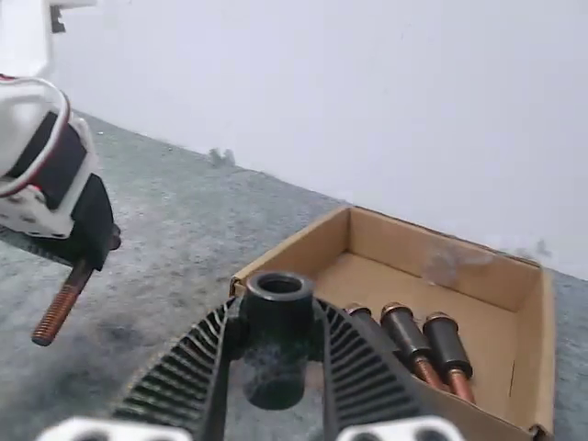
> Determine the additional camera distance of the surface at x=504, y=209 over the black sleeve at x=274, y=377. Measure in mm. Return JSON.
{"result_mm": 282}
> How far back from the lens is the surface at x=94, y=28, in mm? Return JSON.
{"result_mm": 571}
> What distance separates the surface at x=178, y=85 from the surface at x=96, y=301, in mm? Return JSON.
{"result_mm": 364}
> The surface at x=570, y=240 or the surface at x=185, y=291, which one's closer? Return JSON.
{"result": "surface at x=185, y=291"}
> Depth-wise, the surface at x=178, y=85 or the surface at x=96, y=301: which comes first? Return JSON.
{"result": "surface at x=96, y=301"}
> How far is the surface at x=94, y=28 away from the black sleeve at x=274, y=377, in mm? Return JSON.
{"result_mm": 619}
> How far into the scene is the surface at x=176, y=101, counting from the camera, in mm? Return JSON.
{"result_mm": 540}
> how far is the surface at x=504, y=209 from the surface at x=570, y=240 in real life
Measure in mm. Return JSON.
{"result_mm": 61}
